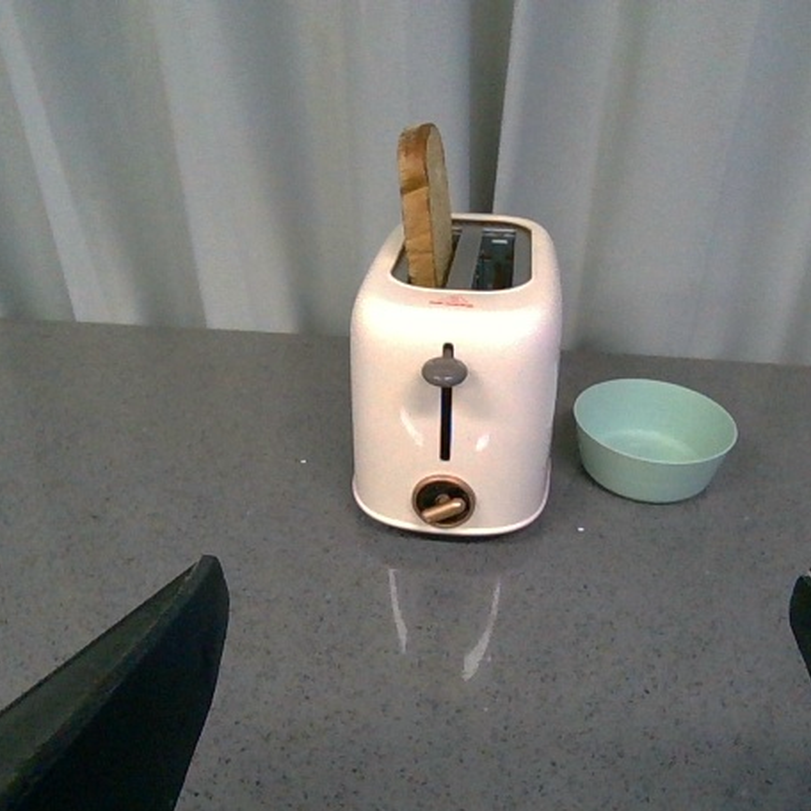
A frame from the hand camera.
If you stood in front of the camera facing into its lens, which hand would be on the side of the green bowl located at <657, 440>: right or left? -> Left
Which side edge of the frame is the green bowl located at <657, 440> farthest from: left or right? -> Left
